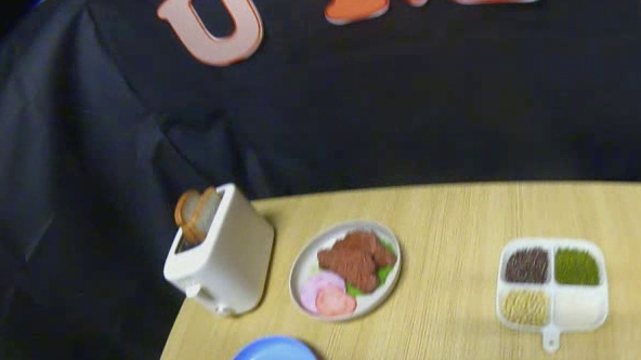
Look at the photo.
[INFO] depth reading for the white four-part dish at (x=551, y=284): 36.2 centimetres.
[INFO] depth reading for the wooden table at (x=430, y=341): 38.4 centimetres.
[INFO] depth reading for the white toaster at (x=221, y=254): 54.9 centimetres.
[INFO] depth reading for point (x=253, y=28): 64.9 centimetres.
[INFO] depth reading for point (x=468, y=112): 59.4 centimetres.
